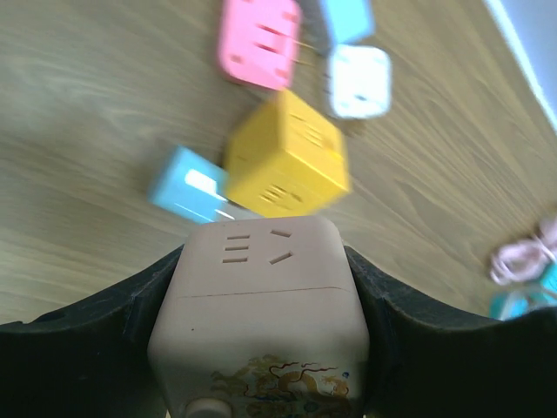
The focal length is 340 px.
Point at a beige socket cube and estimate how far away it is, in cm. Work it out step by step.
Pixel: (259, 334)
Endpoints: (157, 316), (363, 316)
Span in pixels = 363 − 157 = 206 px
True span ≈ 5.1 cm
Distance from the camera = focal length × true span ÷ span in pixels = 340 × 5.1 ÷ 206 = 8.4 cm
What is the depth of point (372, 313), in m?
0.09
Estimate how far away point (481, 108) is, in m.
0.42
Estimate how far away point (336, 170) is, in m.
0.22
